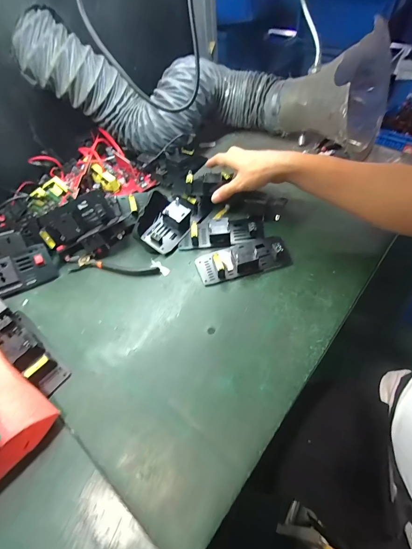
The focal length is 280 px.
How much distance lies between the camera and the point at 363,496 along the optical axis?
36.1cm

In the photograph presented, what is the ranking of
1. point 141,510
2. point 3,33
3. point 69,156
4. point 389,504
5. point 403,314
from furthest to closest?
point 403,314 > point 69,156 > point 3,33 > point 389,504 > point 141,510

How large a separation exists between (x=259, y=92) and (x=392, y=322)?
100.2 centimetres

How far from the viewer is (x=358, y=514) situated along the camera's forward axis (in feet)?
1.16

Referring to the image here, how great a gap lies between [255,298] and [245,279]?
3.7 centimetres

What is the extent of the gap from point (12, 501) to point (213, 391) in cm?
22.6

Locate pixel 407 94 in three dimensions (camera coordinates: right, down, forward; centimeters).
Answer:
(114.3, -101.8, 159.8)

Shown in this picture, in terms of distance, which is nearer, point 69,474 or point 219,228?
point 69,474

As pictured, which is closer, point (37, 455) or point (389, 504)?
point (37, 455)

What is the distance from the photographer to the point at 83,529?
260mm

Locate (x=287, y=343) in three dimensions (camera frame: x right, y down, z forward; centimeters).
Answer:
(10.4, 8.9, 35.4)

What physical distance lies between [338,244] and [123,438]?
1.318 ft

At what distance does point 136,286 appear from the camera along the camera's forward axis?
432mm

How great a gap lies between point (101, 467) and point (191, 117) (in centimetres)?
58.2

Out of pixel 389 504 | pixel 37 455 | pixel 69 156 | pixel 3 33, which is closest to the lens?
pixel 37 455

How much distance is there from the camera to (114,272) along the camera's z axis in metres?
0.45

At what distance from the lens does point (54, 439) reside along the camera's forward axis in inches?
12.23

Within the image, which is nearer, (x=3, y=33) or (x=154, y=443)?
(x=154, y=443)

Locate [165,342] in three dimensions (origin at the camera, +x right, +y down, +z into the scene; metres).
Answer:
(-0.054, 0.091, 0.373)

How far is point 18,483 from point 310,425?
37.7 centimetres

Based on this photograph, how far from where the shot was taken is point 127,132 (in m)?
0.59

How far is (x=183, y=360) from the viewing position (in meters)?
0.36

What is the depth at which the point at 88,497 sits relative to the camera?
0.905 feet
